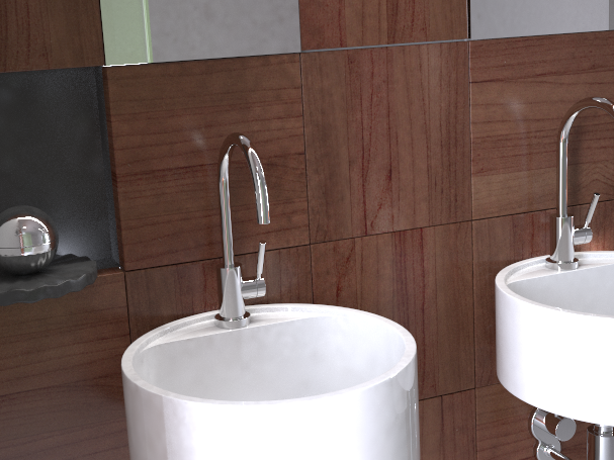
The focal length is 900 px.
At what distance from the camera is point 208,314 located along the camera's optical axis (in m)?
1.44

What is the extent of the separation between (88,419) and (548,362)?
720 mm

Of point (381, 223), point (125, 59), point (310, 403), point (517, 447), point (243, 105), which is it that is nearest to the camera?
point (310, 403)

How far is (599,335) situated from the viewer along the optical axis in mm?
1346

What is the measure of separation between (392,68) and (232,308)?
0.49 metres

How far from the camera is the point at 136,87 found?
52.8 inches

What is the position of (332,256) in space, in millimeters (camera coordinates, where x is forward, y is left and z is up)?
(1526, -42, -44)

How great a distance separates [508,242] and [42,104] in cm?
86

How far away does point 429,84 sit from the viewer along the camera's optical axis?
1.54 metres

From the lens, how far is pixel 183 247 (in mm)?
1418

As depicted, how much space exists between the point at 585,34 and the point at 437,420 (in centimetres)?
75

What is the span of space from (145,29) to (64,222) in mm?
351

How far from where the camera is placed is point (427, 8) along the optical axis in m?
1.51

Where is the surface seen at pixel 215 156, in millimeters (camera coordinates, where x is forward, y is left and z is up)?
(1413, 144, 117)

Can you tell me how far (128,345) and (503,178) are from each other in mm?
727

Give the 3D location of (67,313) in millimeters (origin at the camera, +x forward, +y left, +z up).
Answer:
(1361, 368, -129)

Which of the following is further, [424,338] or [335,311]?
[424,338]

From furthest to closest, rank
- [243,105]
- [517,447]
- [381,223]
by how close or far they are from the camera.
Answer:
1. [517,447]
2. [381,223]
3. [243,105]

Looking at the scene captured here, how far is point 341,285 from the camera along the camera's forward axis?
5.07ft

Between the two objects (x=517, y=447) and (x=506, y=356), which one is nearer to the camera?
(x=506, y=356)

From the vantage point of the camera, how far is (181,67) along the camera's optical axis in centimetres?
136

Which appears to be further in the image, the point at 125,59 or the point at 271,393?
the point at 271,393

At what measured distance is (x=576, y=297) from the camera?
5.40ft
